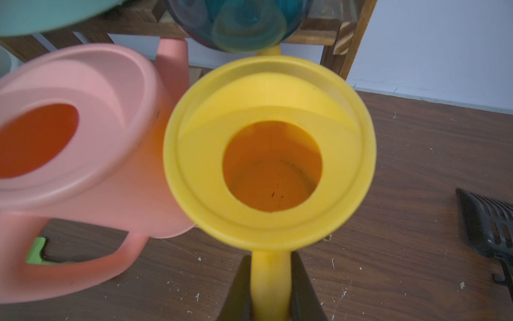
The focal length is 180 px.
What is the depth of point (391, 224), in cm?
31.3
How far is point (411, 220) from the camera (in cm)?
31.4
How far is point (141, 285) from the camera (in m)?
0.29
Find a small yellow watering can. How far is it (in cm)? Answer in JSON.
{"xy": [271, 94], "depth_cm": 8.8}
